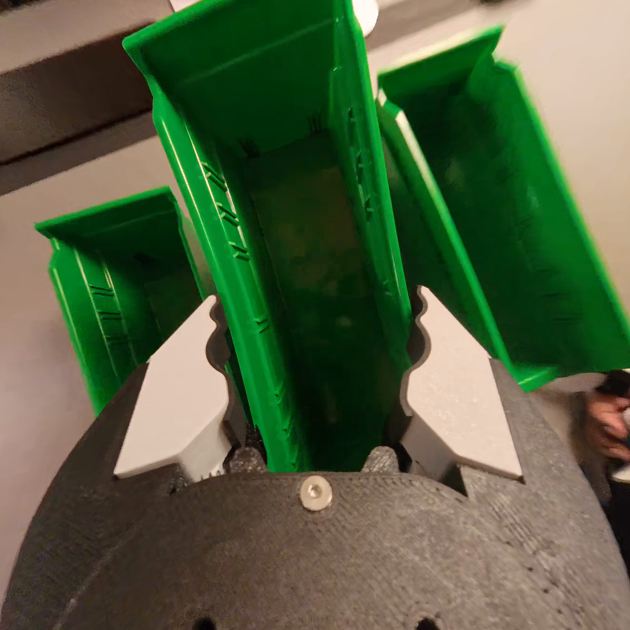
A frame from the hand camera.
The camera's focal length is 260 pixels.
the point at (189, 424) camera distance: 2.6 inches
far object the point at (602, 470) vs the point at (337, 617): The point at (602, 470)
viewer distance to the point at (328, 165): 8.1 inches
